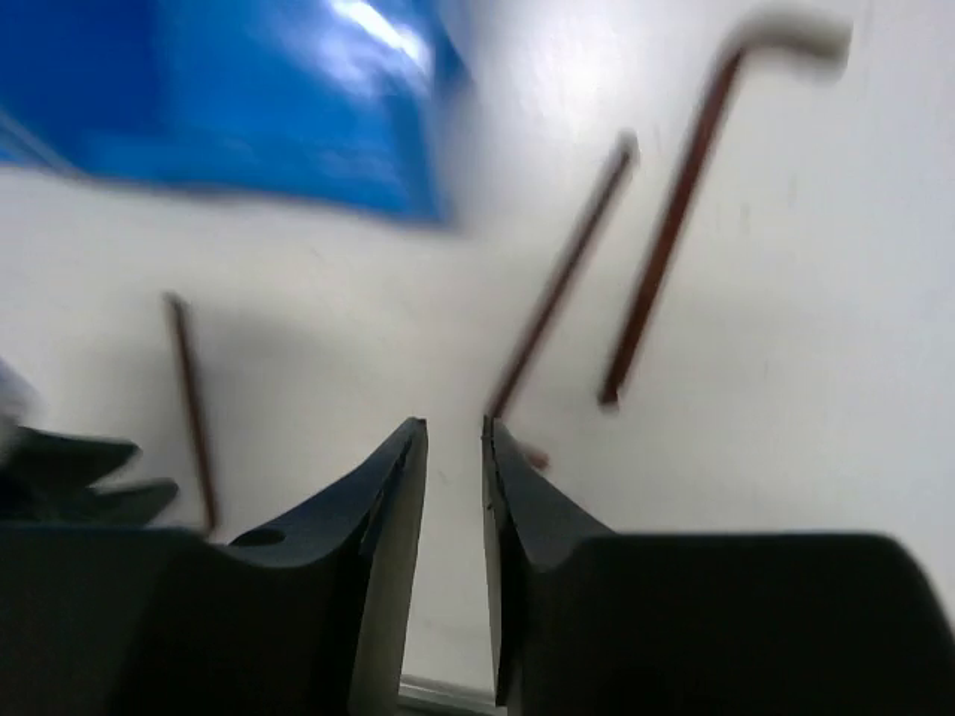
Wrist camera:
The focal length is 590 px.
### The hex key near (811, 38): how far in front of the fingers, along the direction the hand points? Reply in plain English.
162 millimeters in the pointing direction.

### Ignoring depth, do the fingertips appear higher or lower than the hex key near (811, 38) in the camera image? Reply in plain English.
In the camera image, the fingertips appear lower than the hex key near (811, 38).

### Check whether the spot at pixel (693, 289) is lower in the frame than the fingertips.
No.

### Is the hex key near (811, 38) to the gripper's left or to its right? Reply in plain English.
For the hex key near (811, 38), it's right.

